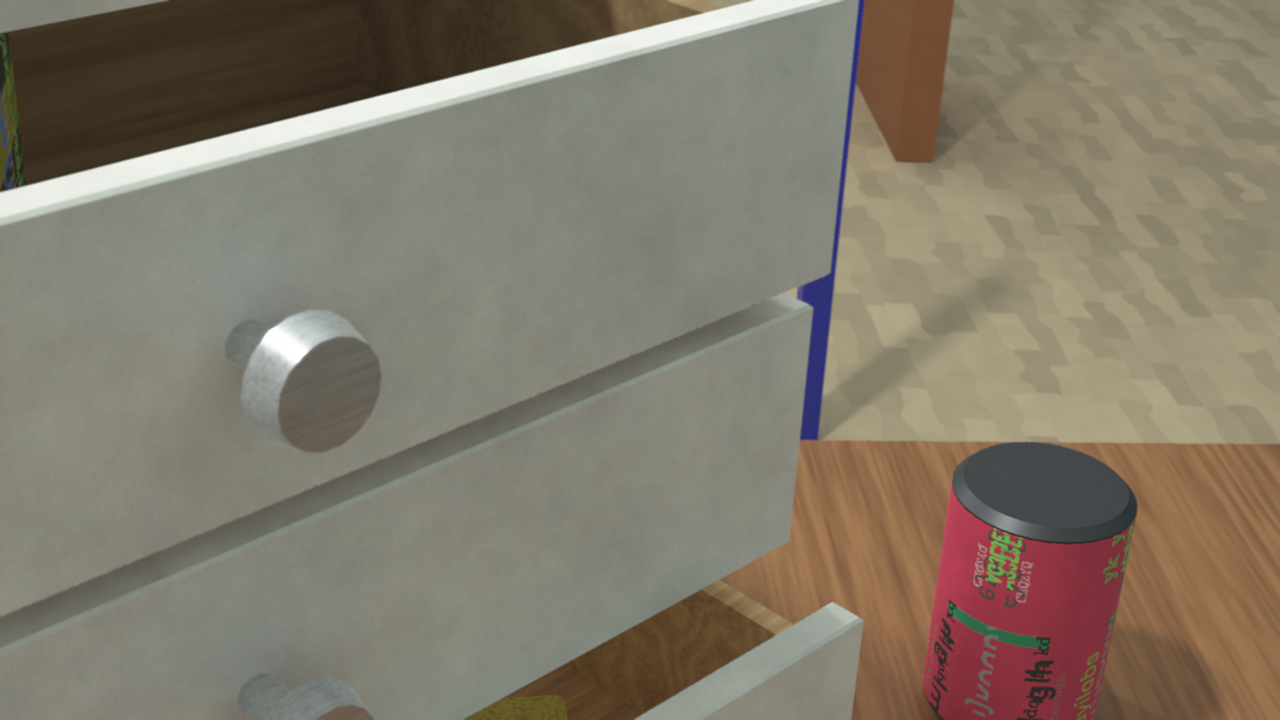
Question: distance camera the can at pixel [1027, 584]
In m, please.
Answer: 0.714 meters

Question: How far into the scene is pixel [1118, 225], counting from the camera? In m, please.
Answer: 2.956 meters

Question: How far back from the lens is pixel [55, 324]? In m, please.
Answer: 0.329 meters

